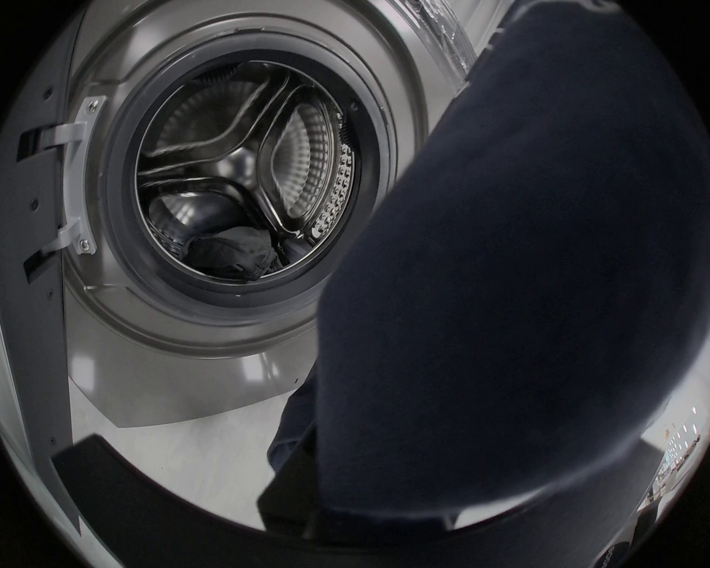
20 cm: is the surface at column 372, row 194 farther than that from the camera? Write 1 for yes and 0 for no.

1

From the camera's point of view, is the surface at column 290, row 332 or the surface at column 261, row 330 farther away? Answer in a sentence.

The surface at column 290, row 332, it's more distant.

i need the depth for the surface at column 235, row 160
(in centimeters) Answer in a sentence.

I'd estimate 32.1 cm.

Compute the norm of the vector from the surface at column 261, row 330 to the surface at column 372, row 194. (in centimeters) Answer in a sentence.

It's about 25.9 cm.

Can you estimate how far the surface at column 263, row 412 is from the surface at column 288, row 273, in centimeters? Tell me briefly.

Straight line: 35.7 cm.

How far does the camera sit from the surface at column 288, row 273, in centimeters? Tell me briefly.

Maybe 31.4 cm.

